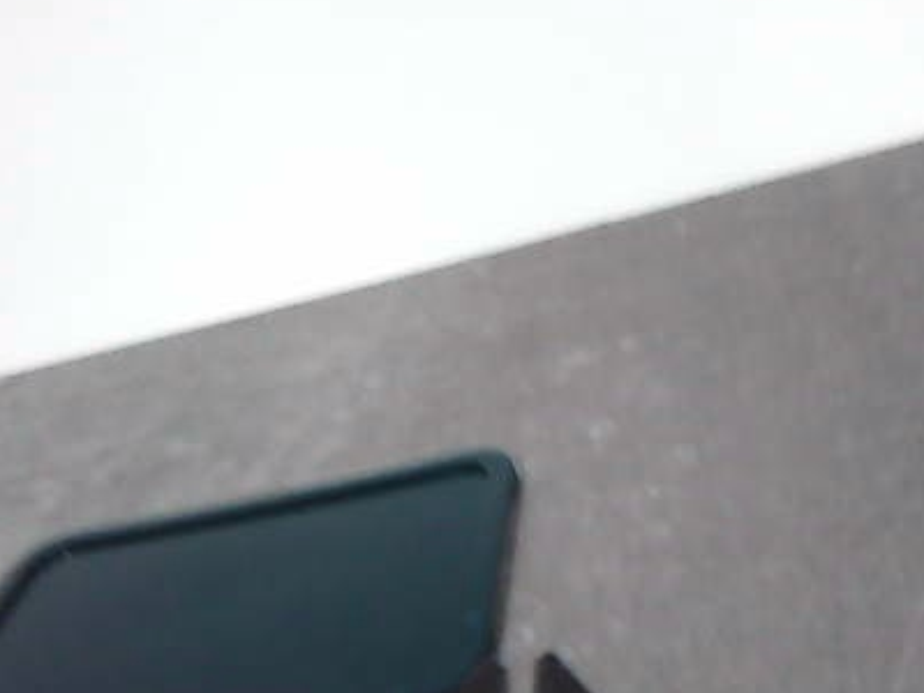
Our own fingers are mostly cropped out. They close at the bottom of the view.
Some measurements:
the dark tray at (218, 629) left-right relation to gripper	Left.
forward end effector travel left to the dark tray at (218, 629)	11.1 inches.
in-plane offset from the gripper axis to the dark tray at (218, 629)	5.0 inches left; 6.4 inches down.
